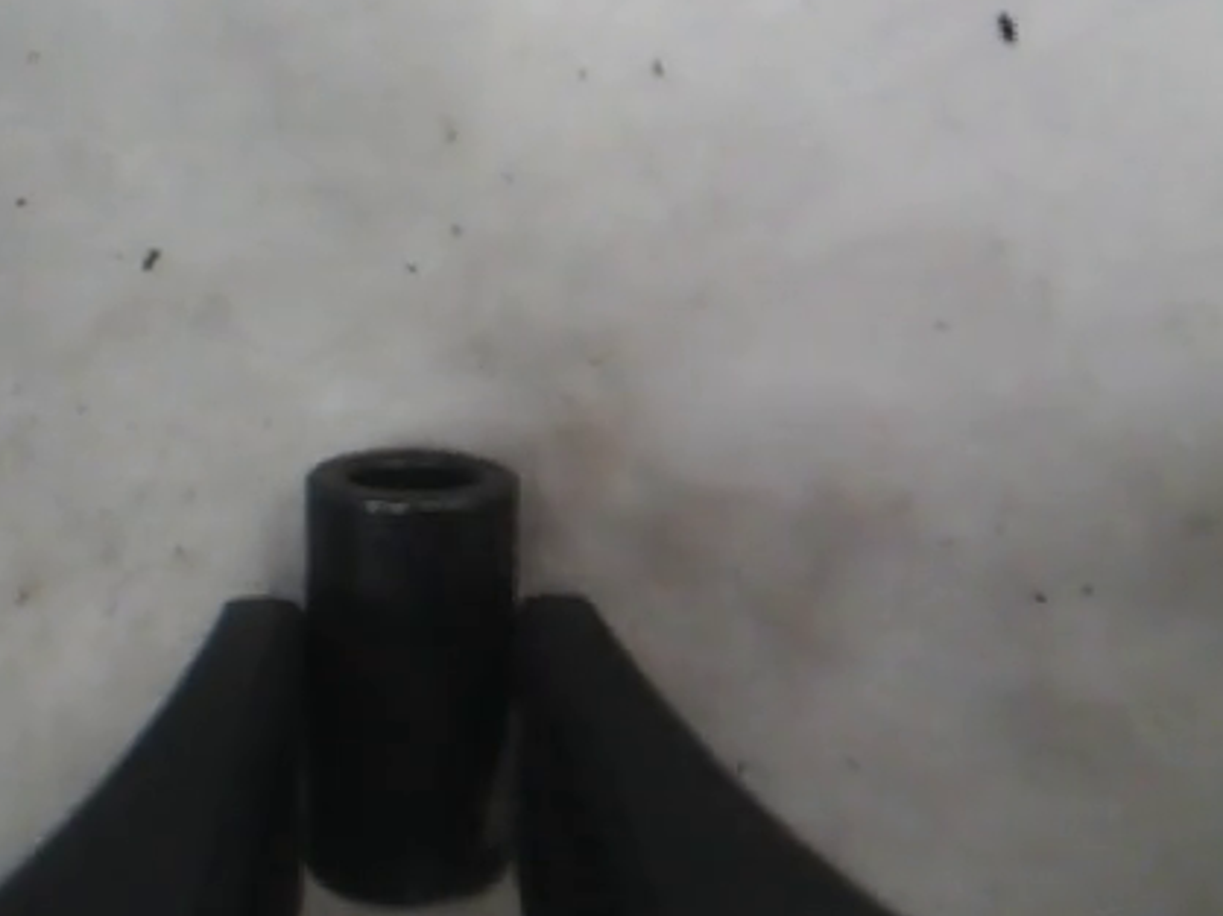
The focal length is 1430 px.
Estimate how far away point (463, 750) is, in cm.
11.2
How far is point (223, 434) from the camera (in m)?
0.13
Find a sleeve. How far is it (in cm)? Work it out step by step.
Position in the image: (411, 662)
Edge pixels: (412, 449), (412, 902)
Size in the image = 902 - 449 = 453 px
True size ≈ 3.5 cm
Distance = focal length × true size / size in the image = 1430 × 3.5 / 453 = 11.0 cm
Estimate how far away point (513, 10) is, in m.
0.12
